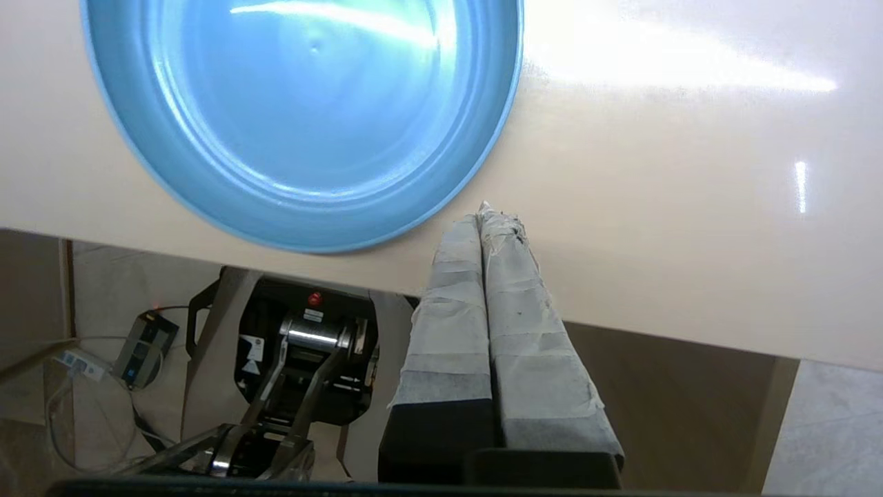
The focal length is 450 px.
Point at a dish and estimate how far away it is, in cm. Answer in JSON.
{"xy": [303, 117], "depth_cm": 23.4}
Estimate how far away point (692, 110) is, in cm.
22.8
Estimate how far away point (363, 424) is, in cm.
110.1
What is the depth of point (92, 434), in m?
1.395
